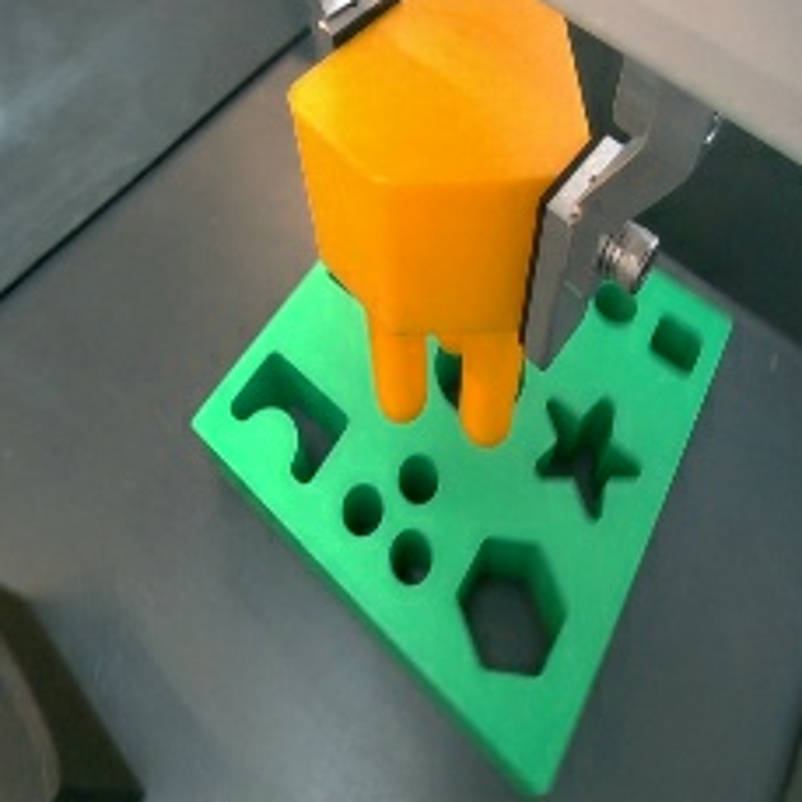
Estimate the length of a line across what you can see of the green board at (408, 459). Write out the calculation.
Real size ≈ 23.9 cm
Edges: (219, 385), (643, 552)
Size in the image = √((643 − 219)² + (552 − 385)²) = 456 px
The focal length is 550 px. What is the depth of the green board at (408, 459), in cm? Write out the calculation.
Depth = focal length × real size ÷ size in the image = 550 × 23.9 ÷ 456 = 28.8 cm
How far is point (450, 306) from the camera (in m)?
0.140
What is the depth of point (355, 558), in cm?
27.3
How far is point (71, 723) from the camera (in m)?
0.257
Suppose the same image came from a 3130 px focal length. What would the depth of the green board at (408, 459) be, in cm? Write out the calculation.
Depth = focal length × real size ÷ size in the image = 3130 × 23.9 ÷ 456 = 164.1 cm
